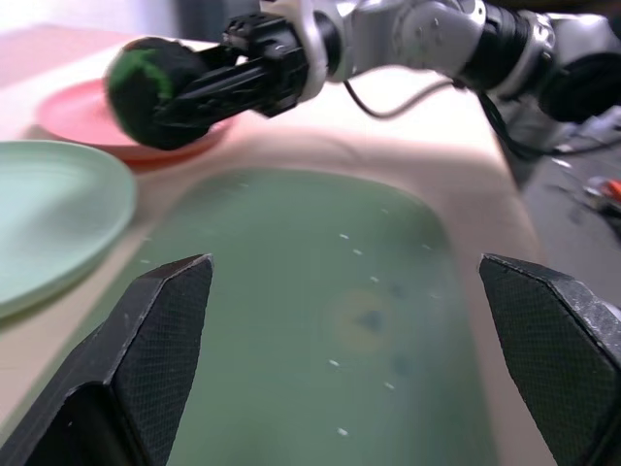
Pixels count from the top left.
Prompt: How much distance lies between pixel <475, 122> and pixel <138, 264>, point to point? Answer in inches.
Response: 14.9 in or so.

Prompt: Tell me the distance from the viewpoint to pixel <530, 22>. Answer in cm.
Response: It's about 28.1 cm away.

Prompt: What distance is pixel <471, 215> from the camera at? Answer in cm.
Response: Roughly 29.5 cm from the viewpoint.

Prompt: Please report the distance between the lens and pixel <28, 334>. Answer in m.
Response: Looks like 0.202 m.

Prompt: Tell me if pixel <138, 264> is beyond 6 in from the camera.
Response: yes

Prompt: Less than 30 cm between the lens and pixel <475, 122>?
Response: no

